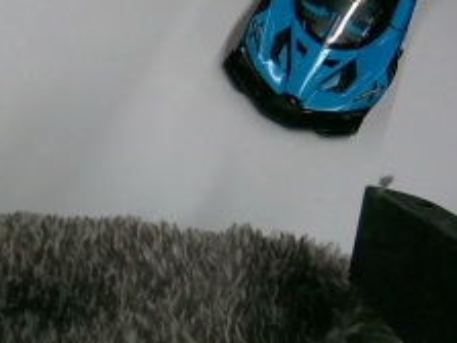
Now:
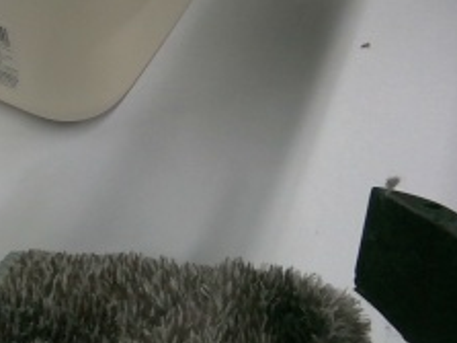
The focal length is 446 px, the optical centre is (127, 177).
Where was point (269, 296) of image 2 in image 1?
[281, 266]
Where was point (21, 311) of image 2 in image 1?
[8, 280]
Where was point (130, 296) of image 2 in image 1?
[129, 264]
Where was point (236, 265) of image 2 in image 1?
[245, 233]
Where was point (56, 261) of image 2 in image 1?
[47, 225]
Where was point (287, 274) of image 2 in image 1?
[302, 242]
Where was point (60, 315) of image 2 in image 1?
[52, 284]
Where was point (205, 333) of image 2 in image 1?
[216, 306]
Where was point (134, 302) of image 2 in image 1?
[134, 271]
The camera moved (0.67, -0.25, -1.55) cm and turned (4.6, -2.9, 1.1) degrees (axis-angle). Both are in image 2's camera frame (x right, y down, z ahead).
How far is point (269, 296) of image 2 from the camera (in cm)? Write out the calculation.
Same point in image 1: (281, 266)
Lens distortion: small
Without the rotation = (281, 266) rotated by (-4.6, 2.9, -1.1) degrees = (312, 303)
Shift in x = 312 − 269 = 43 px
Pixels from centre = 312 − 127 = 185 px
Depth = (focal length × move right − pixels from centre × move ahead) / shift = (446 × 0.67 − 185 × (-1.55)) / 43 = (298.82 − (-286.75)) / 43 = 585.57 / 43 = 13.6 cm
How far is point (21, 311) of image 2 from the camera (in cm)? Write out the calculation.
Same point in image 1: (8, 280)
Lens distortion: small
Without the rotation = (8, 280) rotated by (-4.6, 2.9, -1.1) degrees = (32, 319)
Shift in x = 32 − 21 = 11 px
Pixels from centre = 32 − 127 = -95 px
Depth = (focal length × move right − pixels from centre × move ahead) / shift = (446 × 0.67 − (-95) × (-1.55)) / 11 = (298.82 − 147.25) / 11 = 151.57 / 11 = 13.8 cm
